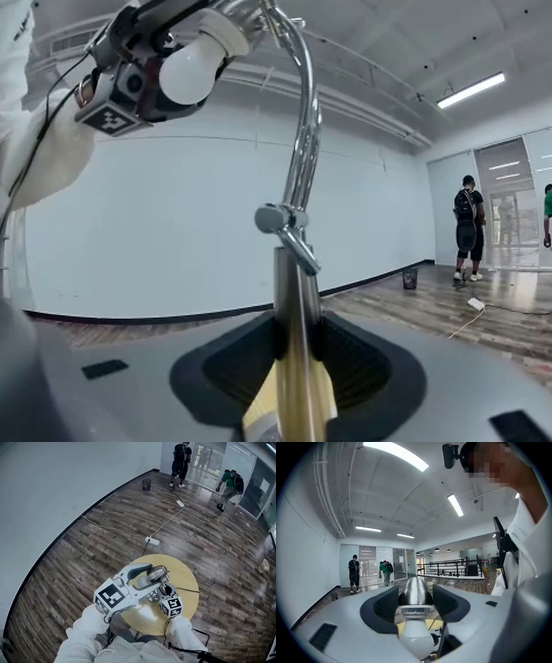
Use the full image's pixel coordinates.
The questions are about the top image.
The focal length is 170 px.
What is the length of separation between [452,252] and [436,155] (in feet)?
7.508

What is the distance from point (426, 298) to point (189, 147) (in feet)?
11.788

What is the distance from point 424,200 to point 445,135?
163.4cm

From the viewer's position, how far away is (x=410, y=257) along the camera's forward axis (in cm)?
304.6

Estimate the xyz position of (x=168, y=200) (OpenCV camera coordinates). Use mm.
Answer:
(-1277, -246, 1957)

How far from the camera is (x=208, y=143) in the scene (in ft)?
7.103

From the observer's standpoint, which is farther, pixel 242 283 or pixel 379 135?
pixel 379 135

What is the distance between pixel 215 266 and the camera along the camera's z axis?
2026 millimetres

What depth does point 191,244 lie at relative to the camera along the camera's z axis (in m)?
1.978

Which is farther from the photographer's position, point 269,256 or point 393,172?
point 393,172

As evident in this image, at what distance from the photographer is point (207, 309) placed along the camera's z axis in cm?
191.8

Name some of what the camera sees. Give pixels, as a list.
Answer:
- joint (281, 220)
- bulb (193, 71)

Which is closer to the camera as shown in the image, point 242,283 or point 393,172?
point 242,283

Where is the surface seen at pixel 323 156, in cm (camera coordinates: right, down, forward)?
(74.8, -104.3, 265.7)

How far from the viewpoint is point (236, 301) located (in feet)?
6.659

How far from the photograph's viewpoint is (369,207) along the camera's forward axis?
281.7 cm

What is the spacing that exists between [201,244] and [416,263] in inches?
164.11

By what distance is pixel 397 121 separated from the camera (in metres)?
2.506
